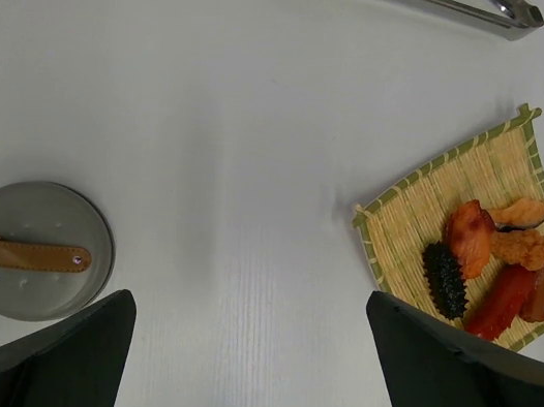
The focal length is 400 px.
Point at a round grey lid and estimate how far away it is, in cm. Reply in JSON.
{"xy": [24, 212], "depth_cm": 29.6}
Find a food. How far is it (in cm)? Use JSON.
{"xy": [442, 268], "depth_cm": 36.4}
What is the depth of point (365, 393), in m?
0.38
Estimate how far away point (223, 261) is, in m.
0.35
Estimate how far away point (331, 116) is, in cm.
36.4
